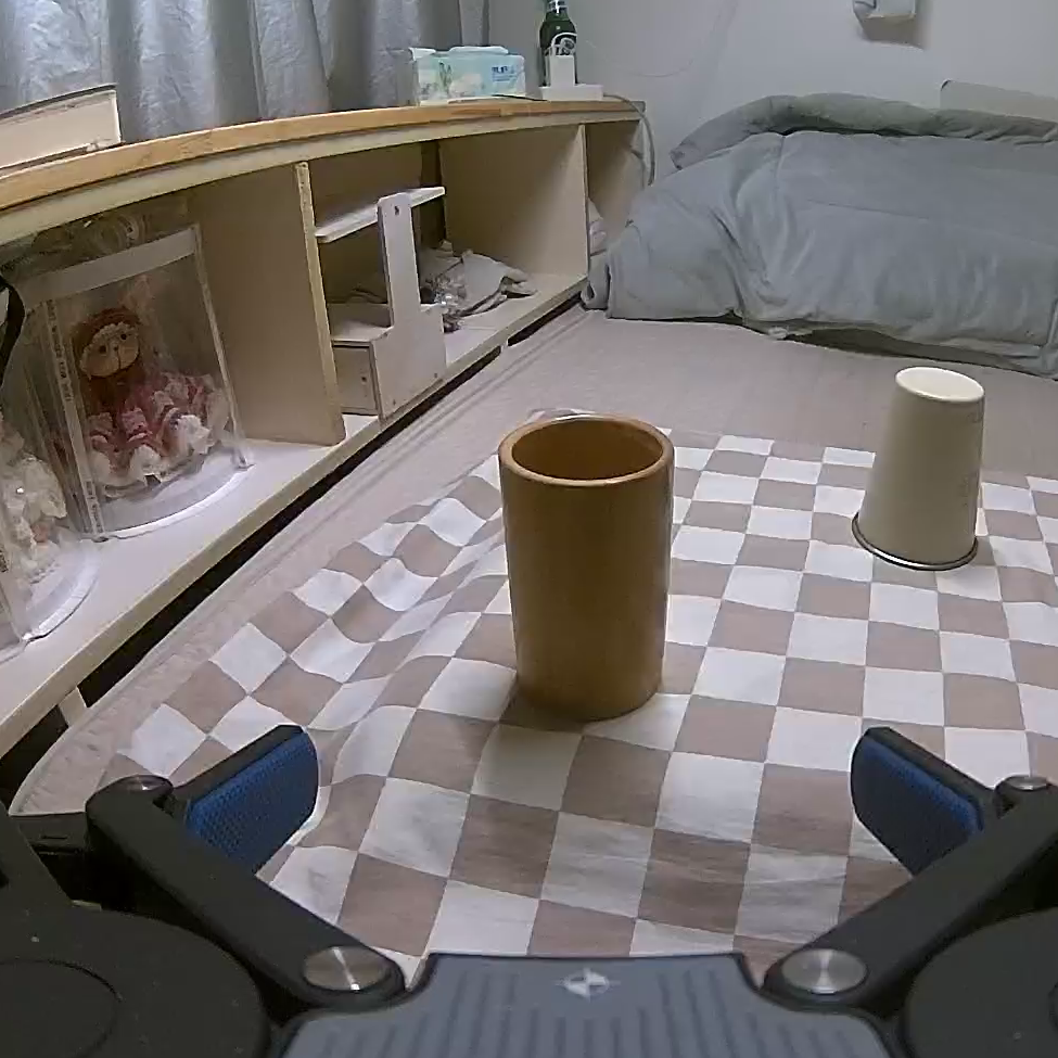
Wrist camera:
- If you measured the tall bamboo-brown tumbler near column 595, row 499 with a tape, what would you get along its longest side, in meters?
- 0.136 m
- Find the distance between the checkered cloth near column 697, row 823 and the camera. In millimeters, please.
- 315 mm
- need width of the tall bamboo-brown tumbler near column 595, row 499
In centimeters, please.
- 6.7 cm
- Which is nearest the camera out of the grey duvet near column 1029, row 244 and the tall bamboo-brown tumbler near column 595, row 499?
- the tall bamboo-brown tumbler
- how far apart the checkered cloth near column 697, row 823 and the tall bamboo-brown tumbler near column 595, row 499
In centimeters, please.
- 13.8 cm
